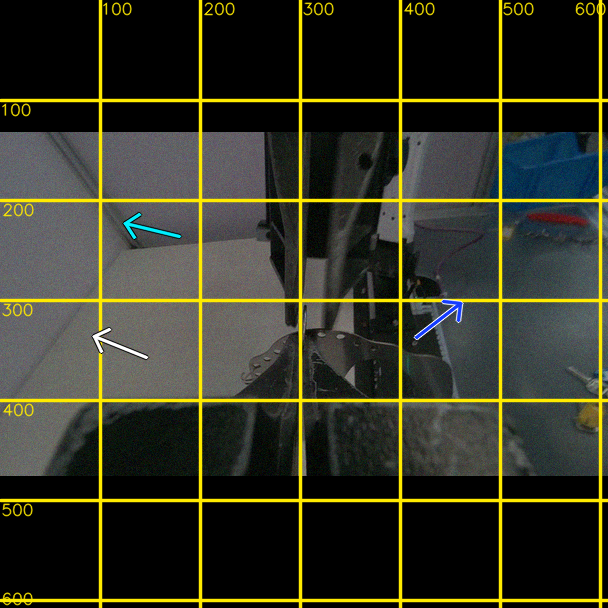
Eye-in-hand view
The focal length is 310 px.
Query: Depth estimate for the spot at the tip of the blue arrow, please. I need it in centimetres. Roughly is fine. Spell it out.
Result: Sixty centimetres
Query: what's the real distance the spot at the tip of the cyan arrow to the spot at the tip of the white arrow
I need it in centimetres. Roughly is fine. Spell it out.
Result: Forty centimetres
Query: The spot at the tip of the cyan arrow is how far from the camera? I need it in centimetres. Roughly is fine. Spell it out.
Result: Ninety-four centimetres
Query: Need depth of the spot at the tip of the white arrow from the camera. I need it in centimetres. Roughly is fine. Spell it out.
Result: Seventy-two centimetres
